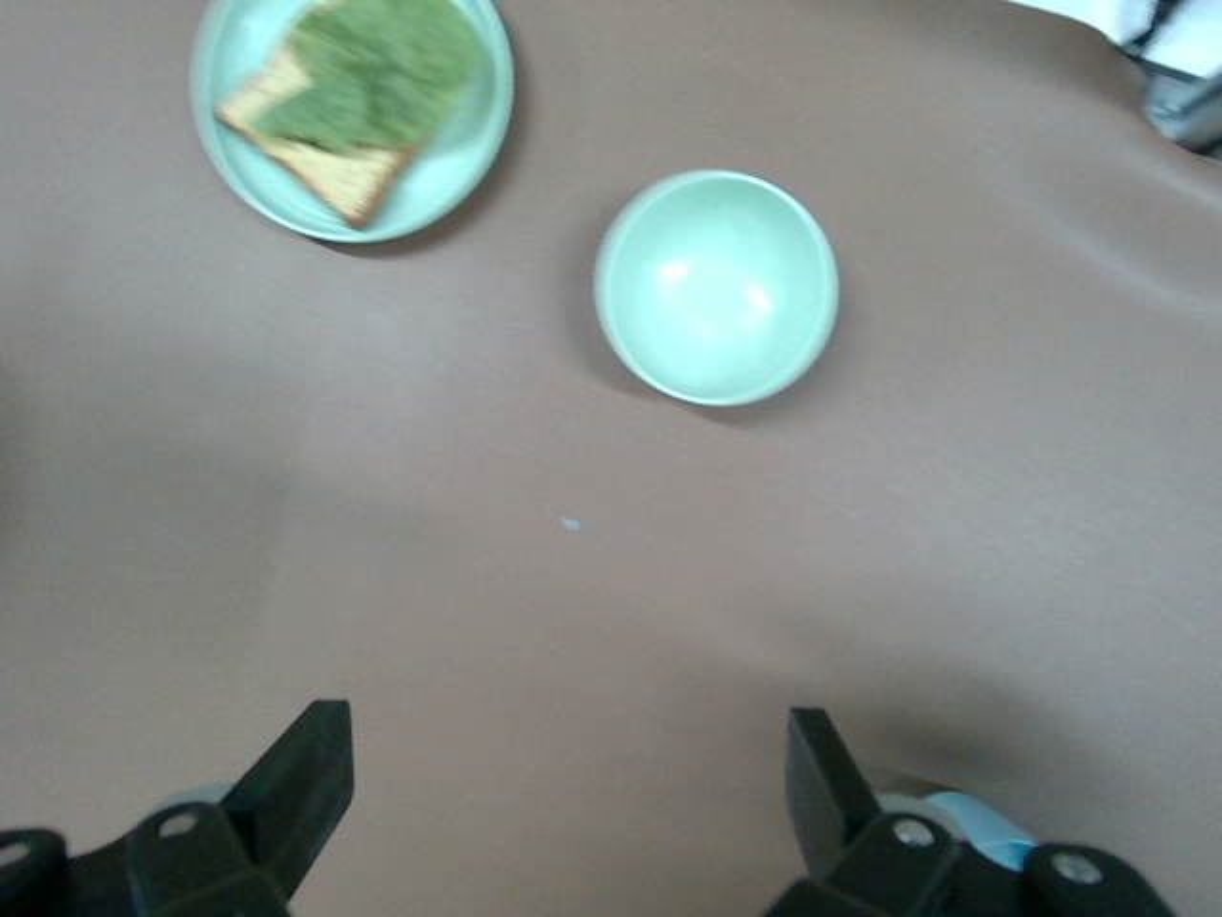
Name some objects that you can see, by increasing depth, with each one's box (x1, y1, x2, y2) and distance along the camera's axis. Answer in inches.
green lettuce: [254, 0, 479, 153]; 17.9 in
bread slice: [216, 44, 418, 229]; 18.3 in
light green bowl: [594, 170, 838, 405]; 18.4 in
light green plate: [191, 0, 514, 243]; 18.7 in

